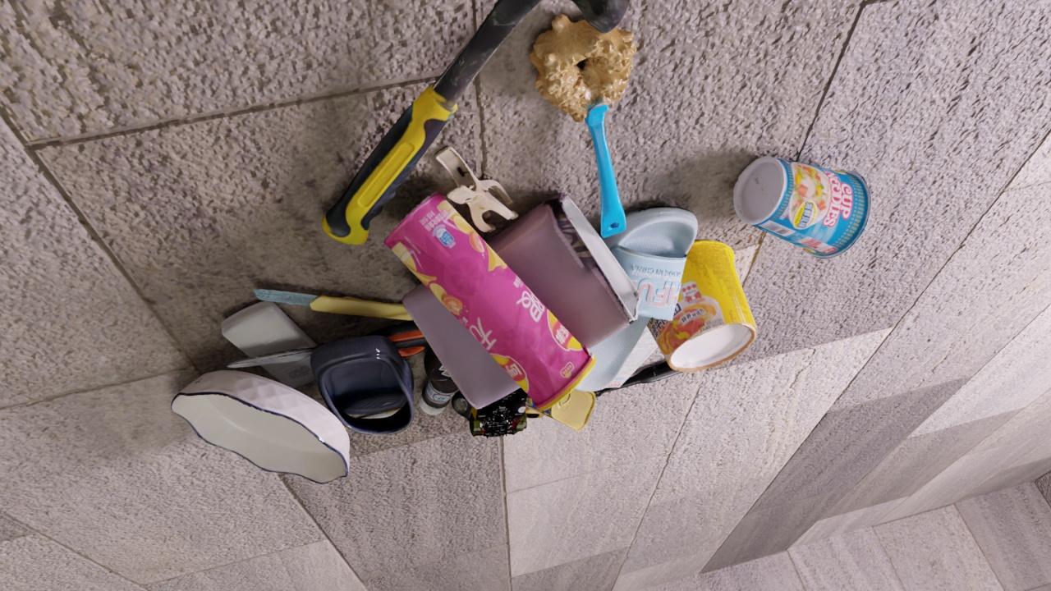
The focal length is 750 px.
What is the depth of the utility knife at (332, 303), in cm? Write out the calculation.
Edges: (255, 296), (408, 312)
True size parallel to the image plane ≈ 16.0 cm
Apparent size = √((408 - 255)² + (312 - 296)²) = 154 px
Distance = focal length · true size / apparent size = 750 · 16.0 / 154 = 77.9 cm
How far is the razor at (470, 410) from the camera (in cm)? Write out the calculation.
Edges: (451, 405), (526, 404)
True size parallel to the image plane ≈ 10.3 cm
Apparent size = √((526 - 451)² + (405 - 404)²) = 75 px
Distance = focal length · true size / apparent size = 750 · 10.3 / 75 = 103.0 cm
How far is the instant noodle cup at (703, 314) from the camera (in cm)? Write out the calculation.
Edges: (695, 241), (730, 360)
True size parallel to the image plane ≈ 14.7 cm
Apparent size = √((730 - 695)² + (360 - 241)²) = 124 px
Distance = focal length · true size / apparent size = 750 · 14.7 / 124 = 88.9 cm
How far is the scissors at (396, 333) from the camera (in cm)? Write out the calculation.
Edges: (230, 367), (416, 325)
True size parallel to the image plane ≈ 20.4 cm
Apparent size = √((416 - 230)² + (367 - 325)²) = 191 px
Distance = focal length · true size / apparent size = 750 · 20.4 / 191 = 80.1 cm
